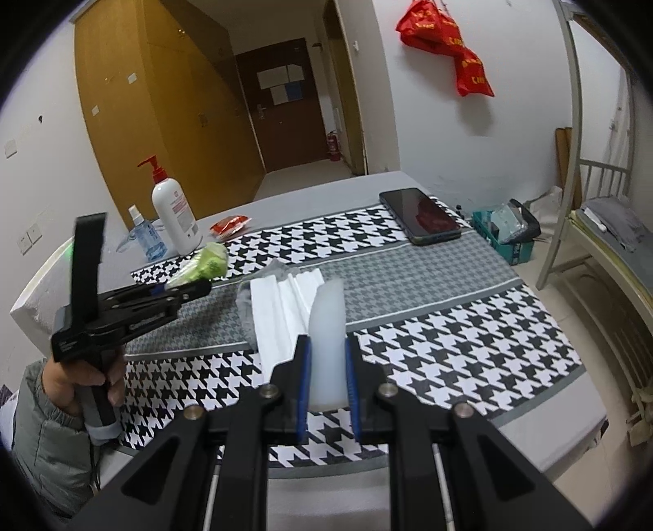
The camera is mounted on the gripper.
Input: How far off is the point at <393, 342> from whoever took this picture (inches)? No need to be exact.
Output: About 8 in
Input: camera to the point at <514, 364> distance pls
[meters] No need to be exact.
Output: About 0.16 m
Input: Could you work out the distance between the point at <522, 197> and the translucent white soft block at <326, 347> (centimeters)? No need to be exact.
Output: About 196 cm
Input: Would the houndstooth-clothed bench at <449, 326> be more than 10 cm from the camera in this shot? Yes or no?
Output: Yes
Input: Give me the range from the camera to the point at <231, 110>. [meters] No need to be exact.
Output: About 2.29 m
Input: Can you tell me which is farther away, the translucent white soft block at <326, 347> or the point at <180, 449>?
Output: The translucent white soft block at <326, 347>
